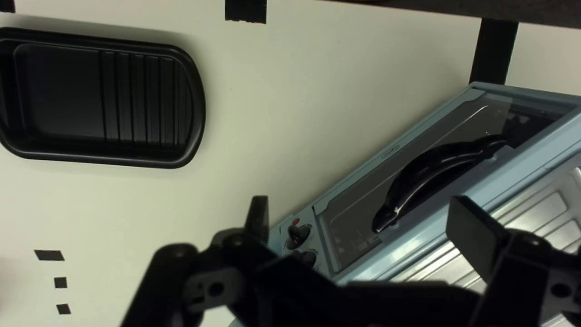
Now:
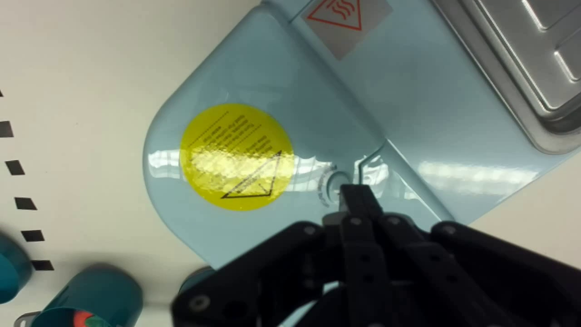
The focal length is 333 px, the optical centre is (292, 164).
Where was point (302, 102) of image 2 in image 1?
out of view
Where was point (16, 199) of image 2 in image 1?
out of view
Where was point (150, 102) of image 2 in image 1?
hidden
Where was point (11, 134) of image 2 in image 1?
[65, 286]
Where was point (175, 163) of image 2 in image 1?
out of view
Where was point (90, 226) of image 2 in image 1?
out of view
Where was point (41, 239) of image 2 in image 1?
out of view
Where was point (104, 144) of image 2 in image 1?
hidden
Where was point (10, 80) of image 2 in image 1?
[73, 250]
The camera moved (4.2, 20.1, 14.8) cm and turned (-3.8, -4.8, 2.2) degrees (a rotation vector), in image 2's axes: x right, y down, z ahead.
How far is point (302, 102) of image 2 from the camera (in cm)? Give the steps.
Match in image 1: out of view, so can't triangulate
Depth: about 17.5 cm
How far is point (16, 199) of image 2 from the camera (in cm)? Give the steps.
Match in image 1: out of view, so can't triangulate
Depth: about 43.6 cm
